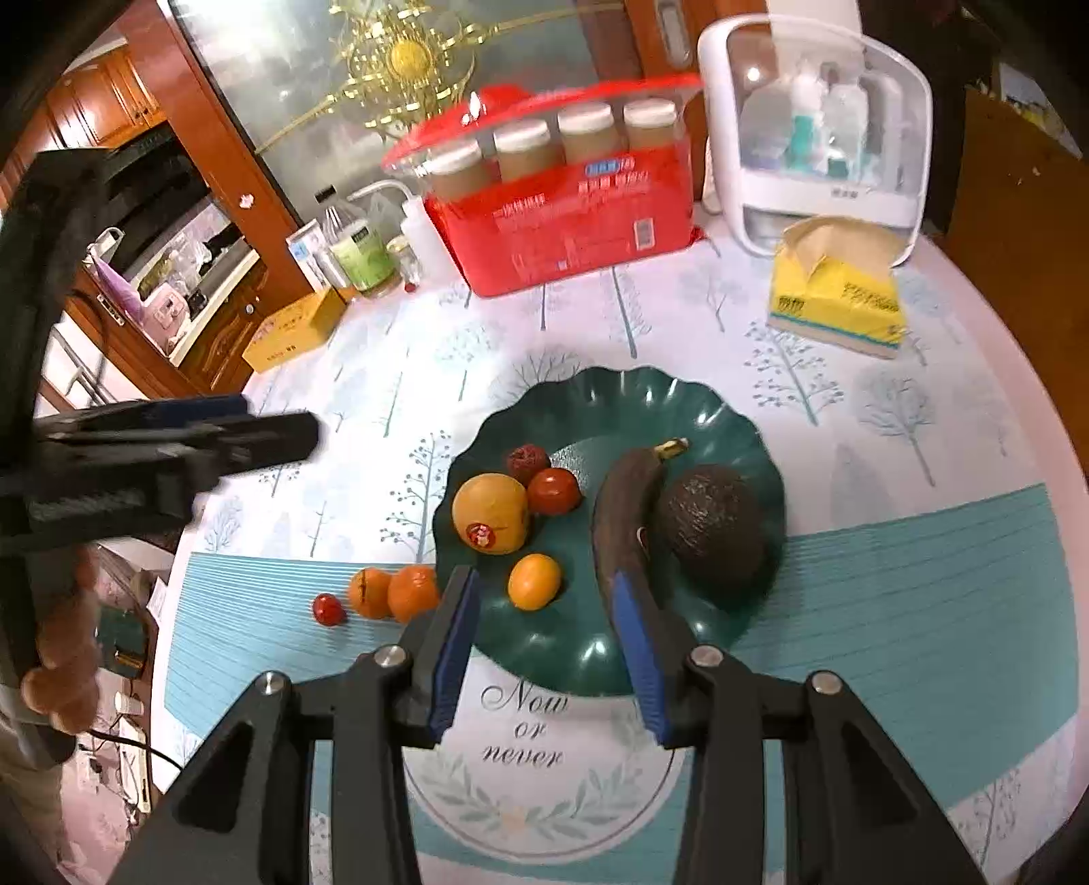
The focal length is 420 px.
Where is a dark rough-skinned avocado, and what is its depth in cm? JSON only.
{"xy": [715, 535], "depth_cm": 21.4}
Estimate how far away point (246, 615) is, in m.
0.33
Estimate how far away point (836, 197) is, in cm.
28.1
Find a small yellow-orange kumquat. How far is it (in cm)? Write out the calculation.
Pixel: (535, 581)
Edges: (512, 603), (555, 561)
Size in the image = sqrt((555 - 512)^2 + (603 - 561)^2) = 60 px
Real size: about 3.8 cm
Depth = focal length * real size / size in the image = 420 * 3.8 / 60 = 26.6 cm
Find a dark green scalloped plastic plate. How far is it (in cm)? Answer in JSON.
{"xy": [599, 654], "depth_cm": 23.2}
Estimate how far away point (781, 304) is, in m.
0.31
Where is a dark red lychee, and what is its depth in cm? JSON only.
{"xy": [526, 461], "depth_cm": 29.9}
